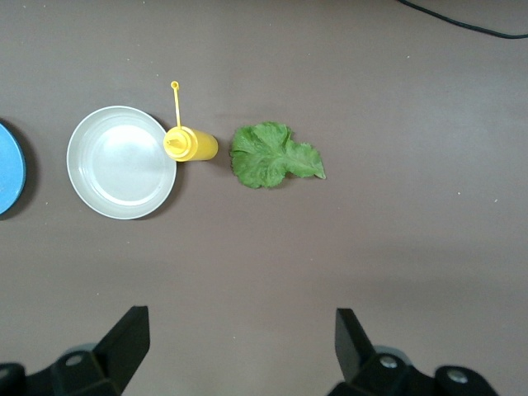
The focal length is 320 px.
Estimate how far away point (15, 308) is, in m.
0.630
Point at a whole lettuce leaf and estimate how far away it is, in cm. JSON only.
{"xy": [272, 155], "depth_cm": 55.5}
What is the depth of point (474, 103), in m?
0.537
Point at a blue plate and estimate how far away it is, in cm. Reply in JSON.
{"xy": [10, 170], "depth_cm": 58.3}
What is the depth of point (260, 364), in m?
0.614
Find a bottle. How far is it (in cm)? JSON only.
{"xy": [192, 145], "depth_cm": 43.1}
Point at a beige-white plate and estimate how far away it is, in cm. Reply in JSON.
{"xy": [123, 162], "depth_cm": 57.7}
